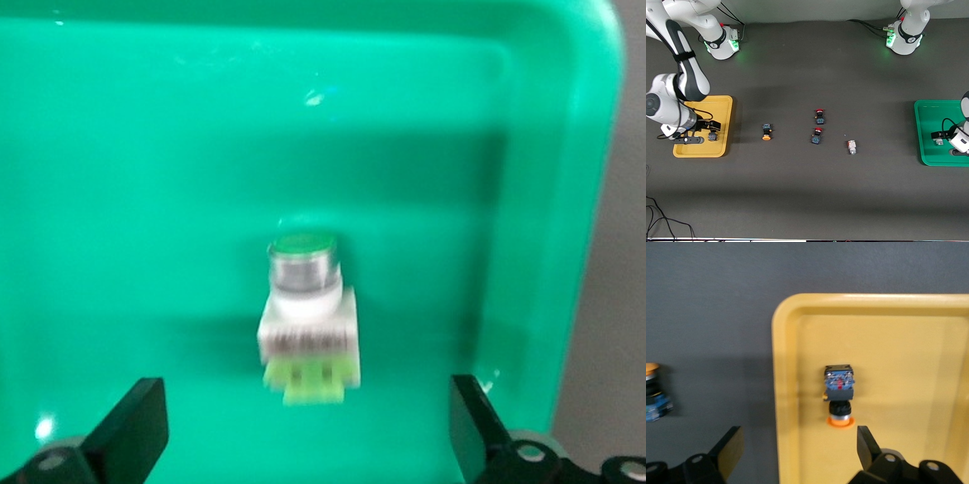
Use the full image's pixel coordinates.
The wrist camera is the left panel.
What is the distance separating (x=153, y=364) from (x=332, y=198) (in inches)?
4.43

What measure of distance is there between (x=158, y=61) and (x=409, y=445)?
202mm

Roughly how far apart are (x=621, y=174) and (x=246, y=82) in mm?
150

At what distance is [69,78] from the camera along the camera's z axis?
0.183m

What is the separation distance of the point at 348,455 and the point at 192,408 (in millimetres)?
78

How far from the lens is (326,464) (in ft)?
0.795

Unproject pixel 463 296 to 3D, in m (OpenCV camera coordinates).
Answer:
(0.060, 0.023, 0.208)

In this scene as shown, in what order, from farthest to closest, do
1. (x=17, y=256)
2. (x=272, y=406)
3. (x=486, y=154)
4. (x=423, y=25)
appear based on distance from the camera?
(x=272, y=406)
(x=17, y=256)
(x=486, y=154)
(x=423, y=25)

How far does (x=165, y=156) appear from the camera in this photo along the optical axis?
192 millimetres

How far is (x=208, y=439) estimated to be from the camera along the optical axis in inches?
9.42

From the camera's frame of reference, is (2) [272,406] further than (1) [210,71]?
Yes

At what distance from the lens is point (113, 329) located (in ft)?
0.719

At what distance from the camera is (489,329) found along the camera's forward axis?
0.205 metres

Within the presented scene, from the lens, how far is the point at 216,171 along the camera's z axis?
0.193m

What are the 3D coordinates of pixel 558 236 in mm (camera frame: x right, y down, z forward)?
(83, -2, 168)

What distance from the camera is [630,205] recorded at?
0.192 meters

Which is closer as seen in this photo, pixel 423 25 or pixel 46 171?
pixel 423 25
